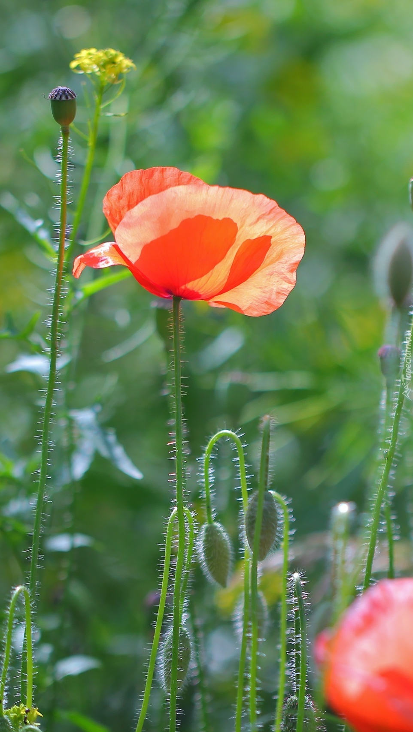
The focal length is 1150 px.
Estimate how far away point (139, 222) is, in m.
0.356
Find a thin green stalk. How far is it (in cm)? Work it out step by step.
Pixel: (54, 358)
Opposite edges: (32, 596), (65, 127)
Apparent size = sqrt((65 - 32)^2 + (596 - 127)^2) = 470 px
True size: about 14.9 cm
Distance from the camera = focal length * true size / apparent size = 1150 * 14.9 / 470 = 36.5 cm
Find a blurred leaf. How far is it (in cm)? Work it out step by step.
Pixel: (98, 444)
Opposite edges: (69, 413), (135, 479)
Apparent size = sqrt((135 - 69)^2 + (479 - 413)^2) = 93 px
True size: about 4.0 cm
Distance from the camera = focal length * true size / apparent size = 1150 * 4.0 / 93 = 49.5 cm
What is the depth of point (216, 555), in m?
0.393
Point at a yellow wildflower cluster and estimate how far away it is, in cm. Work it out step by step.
Pixel: (101, 64)
Opposite edges: (70, 61), (135, 67)
Apparent size = sqrt((135 - 70)^2 + (67 - 61)^2) = 65 px
True size: about 2.3 cm
Distance from the camera = focal length * true size / apparent size = 1150 * 2.3 / 65 = 40.7 cm
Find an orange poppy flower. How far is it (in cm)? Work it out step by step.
Pixel: (201, 240)
Opposite edges: (106, 216), (295, 266)
Apparent size = sqrt((295 - 106)^2 + (266 - 216)^2) = 196 px
True size: about 6.3 cm
Distance from the camera = focal length * true size / apparent size = 1150 * 6.3 / 196 = 37.0 cm
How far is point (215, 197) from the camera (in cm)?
36.6
